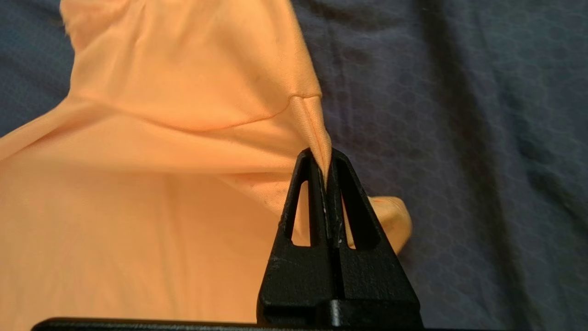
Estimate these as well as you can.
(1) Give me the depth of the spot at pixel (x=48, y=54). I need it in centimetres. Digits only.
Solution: 23.8
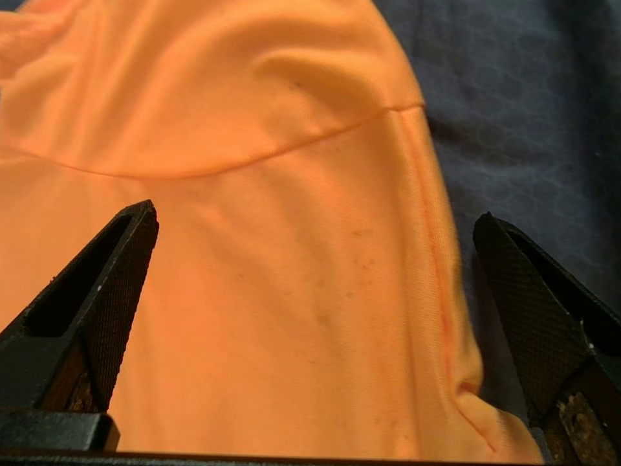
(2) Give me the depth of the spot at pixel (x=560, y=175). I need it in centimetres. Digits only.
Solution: 12.9
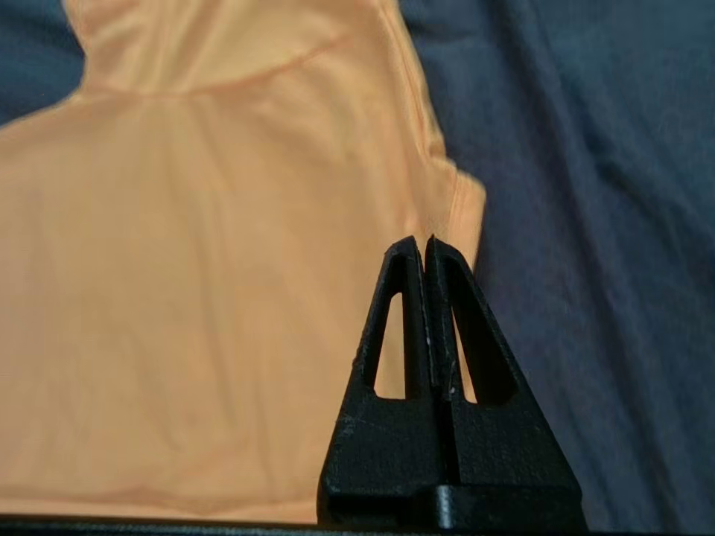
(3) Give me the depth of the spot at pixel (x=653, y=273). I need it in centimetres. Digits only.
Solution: 20.6
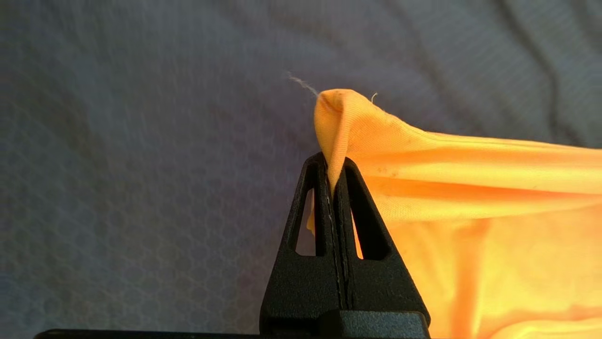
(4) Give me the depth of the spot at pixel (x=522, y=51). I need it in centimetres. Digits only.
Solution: 24.0
